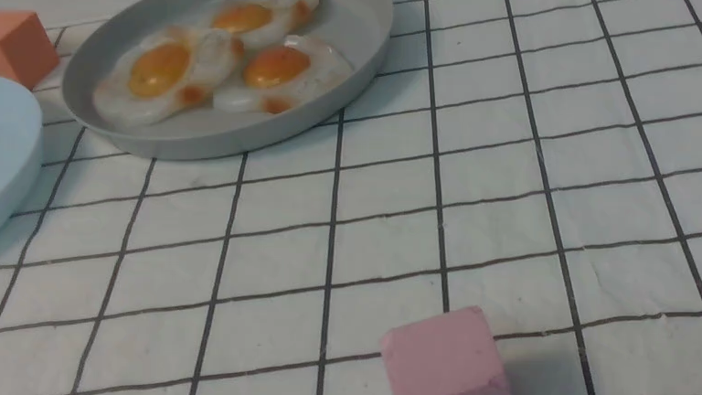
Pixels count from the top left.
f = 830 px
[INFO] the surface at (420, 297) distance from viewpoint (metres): 0.325
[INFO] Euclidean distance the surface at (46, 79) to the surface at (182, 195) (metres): 0.173
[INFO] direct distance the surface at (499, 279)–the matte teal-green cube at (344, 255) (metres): Not in frame
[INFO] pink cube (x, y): (448, 388)
